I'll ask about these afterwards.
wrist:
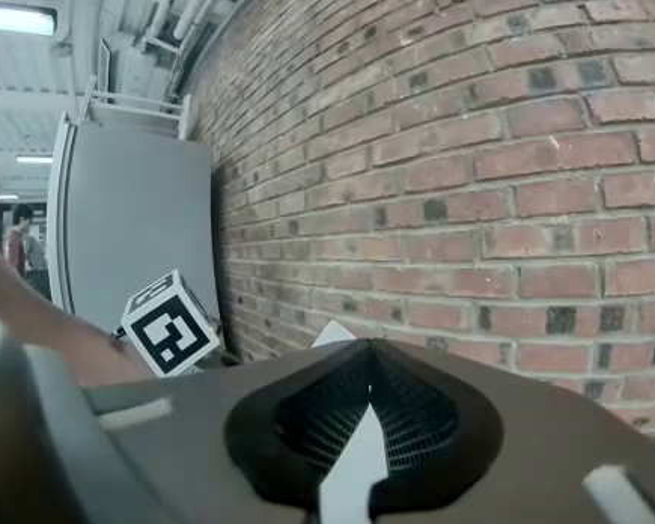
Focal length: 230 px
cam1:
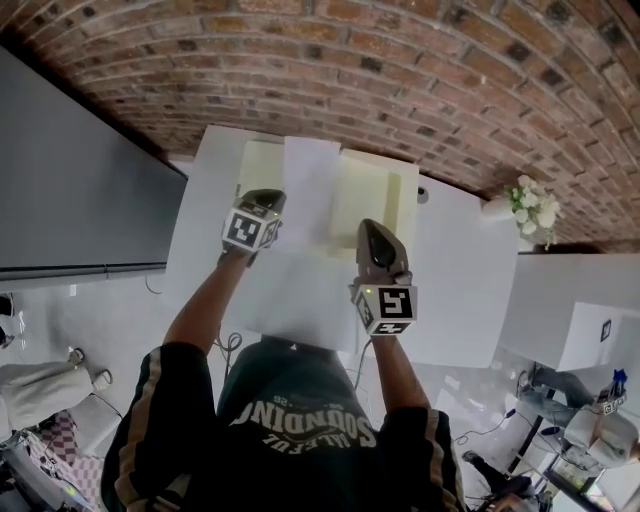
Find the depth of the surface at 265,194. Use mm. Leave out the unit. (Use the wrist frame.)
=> 654
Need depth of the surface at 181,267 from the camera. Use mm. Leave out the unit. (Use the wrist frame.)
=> 753
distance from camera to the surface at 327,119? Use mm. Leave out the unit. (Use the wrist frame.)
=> 453
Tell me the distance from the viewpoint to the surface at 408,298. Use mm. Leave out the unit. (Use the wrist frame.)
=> 378
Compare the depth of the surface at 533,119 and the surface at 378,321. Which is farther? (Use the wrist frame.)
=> surface at 378,321
